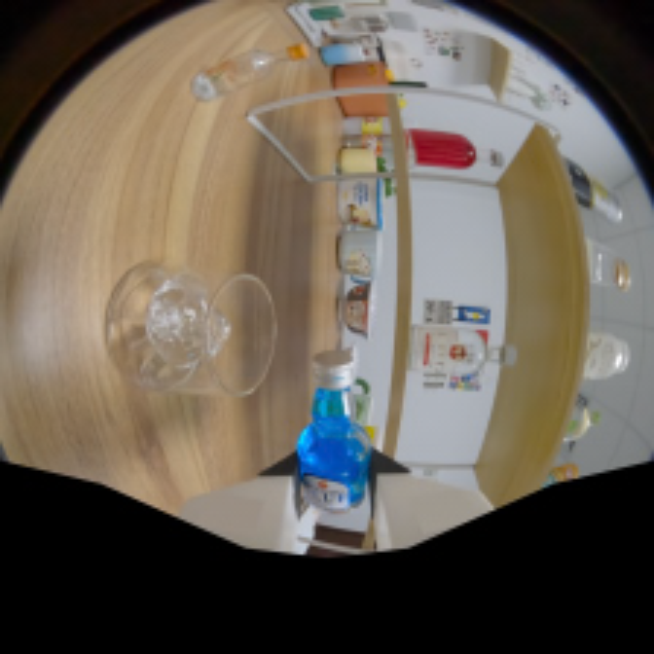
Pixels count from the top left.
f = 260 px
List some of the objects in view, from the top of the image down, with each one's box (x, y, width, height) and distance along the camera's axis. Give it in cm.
1. wooden shelf: [382, 96, 30, 362], 16.0 cm
2. red bottle: [406, 128, 96, 41], 16.6 cm
3. clear glass cup: [105, 263, 172, 134], 9.9 cm
4. clear glass bottle: [409, 324, 108, 53], 18.0 cm

